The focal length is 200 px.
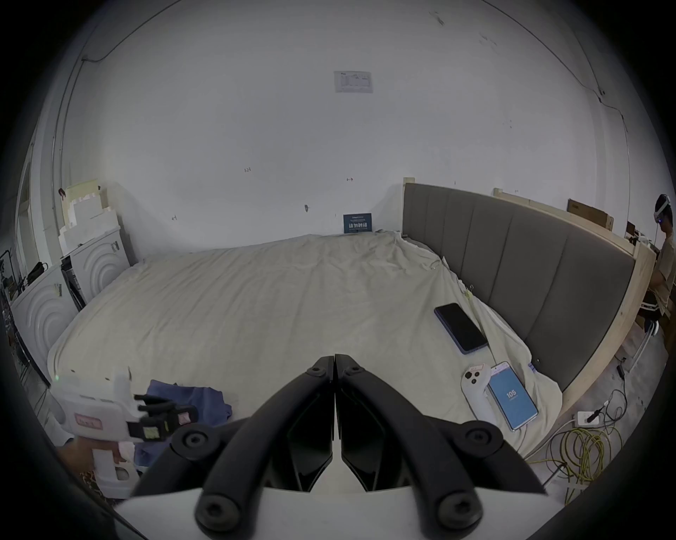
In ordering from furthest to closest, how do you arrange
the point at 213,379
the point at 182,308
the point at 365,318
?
the point at 182,308
the point at 365,318
the point at 213,379

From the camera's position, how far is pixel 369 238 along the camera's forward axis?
107.0 centimetres

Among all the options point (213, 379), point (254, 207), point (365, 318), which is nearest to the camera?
point (213, 379)

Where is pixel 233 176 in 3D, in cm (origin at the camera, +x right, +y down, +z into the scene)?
(-64.0, -57.7, 103.3)

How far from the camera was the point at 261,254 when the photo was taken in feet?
3.219

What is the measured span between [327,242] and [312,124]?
70.8 centimetres

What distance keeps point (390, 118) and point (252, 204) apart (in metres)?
1.004

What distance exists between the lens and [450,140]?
1.010 metres

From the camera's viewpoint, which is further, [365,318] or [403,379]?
[365,318]

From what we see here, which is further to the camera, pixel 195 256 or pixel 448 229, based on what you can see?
pixel 195 256

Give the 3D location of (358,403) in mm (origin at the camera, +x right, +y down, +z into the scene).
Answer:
(8, 55, 70)

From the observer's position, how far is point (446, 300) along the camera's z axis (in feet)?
1.715

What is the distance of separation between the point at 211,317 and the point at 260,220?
2.625 feet

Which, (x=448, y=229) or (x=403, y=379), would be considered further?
(x=448, y=229)

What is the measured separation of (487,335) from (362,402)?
0.479 meters

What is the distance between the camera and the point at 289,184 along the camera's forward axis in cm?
109.7

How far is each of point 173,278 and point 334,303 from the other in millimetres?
833

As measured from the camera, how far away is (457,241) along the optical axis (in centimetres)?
59.6

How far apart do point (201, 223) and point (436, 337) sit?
1446 mm

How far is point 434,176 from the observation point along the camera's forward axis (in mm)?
1124

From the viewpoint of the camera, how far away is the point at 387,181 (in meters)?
1.130

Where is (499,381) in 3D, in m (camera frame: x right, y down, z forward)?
(0.325, 0.224, 0.275)

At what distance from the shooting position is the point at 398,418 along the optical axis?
0.052 m
